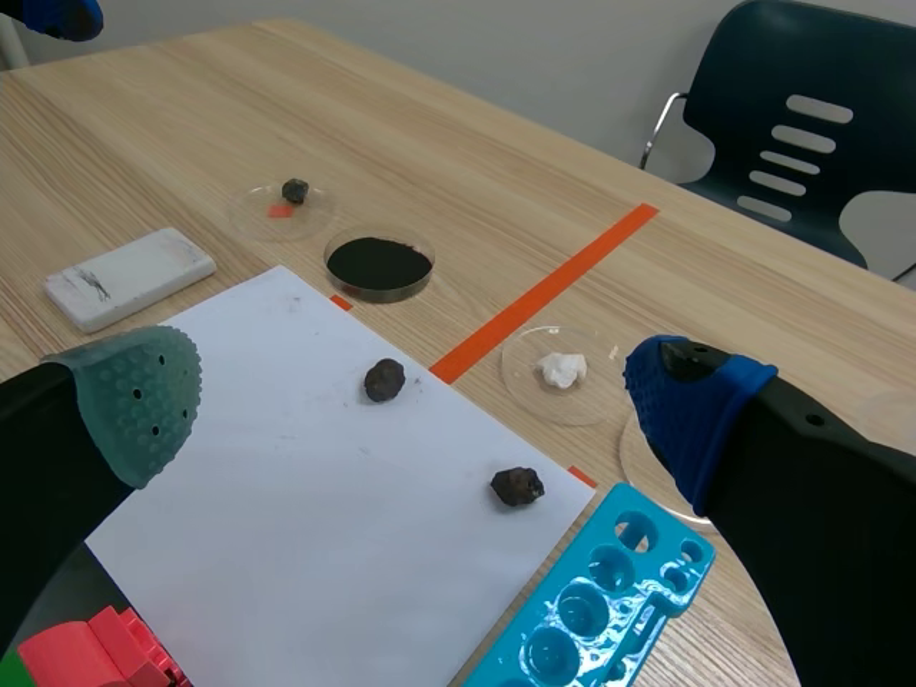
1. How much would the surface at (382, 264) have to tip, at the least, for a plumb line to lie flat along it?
Around 89 deg
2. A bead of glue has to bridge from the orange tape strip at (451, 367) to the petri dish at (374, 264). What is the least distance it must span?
Around 0.060 metres
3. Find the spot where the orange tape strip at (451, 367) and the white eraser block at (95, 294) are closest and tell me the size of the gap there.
Around 0.185 metres
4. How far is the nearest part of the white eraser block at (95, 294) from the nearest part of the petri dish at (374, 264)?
Around 0.082 metres
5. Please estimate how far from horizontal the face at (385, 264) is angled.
Around 1 deg
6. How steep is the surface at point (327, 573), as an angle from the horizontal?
Around 0 deg
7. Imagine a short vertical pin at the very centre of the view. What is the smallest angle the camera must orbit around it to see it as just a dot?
Around 44 deg
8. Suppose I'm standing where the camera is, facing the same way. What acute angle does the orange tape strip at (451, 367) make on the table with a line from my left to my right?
Around 49 deg
